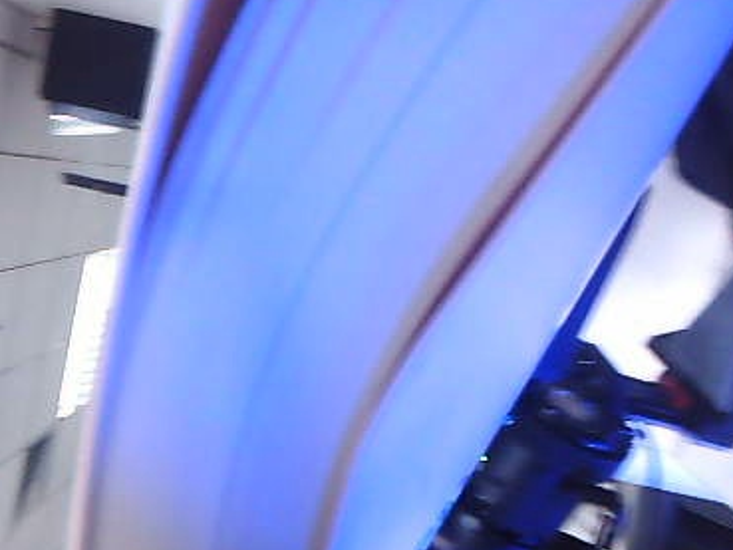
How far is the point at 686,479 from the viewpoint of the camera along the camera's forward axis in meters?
0.66

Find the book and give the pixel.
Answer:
(436, 191)

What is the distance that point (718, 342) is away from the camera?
0.40 meters

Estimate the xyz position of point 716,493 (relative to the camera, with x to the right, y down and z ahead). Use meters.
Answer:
(0.230, 0.144, 0.608)

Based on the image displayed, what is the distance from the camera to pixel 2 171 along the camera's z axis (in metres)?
3.89

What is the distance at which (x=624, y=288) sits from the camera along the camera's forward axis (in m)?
0.66

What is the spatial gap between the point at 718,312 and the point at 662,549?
706mm

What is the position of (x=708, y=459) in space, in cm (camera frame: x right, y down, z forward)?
(23.3, 12.6, 63.0)

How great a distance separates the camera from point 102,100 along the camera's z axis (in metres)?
3.76

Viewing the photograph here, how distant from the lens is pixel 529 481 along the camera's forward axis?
388 mm

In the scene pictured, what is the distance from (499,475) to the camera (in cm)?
39.4

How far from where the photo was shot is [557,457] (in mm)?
382
